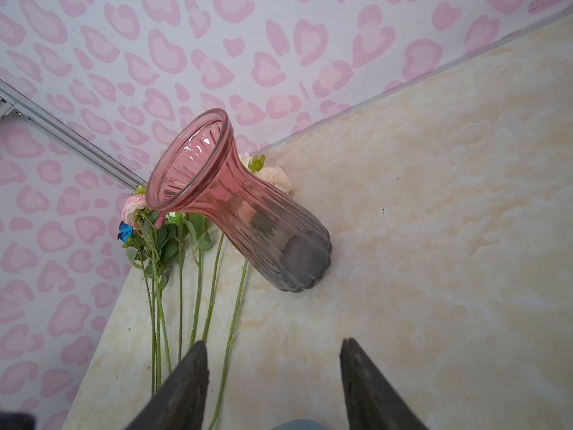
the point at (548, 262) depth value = 21.8 cm
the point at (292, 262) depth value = 27.5 cm
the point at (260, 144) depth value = 58.4 cm
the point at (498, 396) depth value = 19.5 cm
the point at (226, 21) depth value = 39.1 cm
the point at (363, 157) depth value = 38.4 cm
